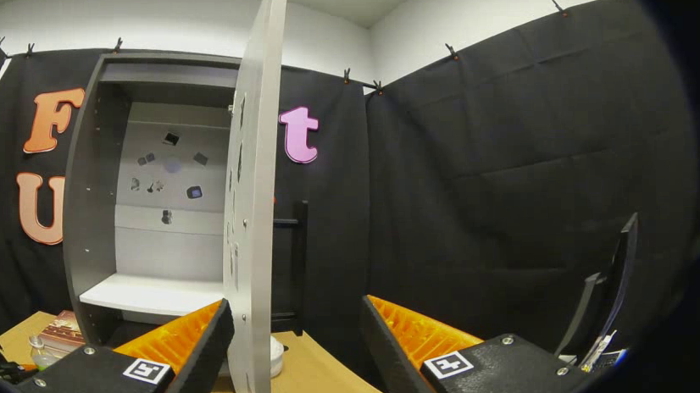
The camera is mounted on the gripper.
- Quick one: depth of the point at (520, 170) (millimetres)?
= 784
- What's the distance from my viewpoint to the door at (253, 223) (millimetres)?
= 184
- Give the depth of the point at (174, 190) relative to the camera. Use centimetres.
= 71.7
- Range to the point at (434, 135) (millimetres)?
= 1126
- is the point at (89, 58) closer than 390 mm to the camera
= No.
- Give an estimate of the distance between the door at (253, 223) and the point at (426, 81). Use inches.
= 49.9
